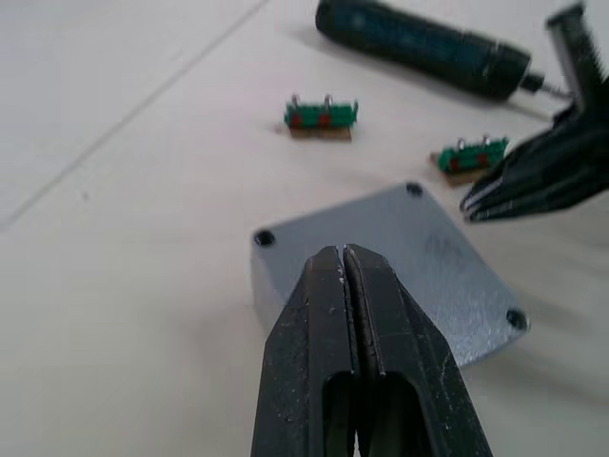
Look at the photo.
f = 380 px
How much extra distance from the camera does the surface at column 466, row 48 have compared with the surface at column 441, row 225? It's 0.117 m farther away.
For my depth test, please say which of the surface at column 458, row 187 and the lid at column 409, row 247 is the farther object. The surface at column 458, row 187.
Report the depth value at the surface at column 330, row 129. I'd estimate 0.247 m.
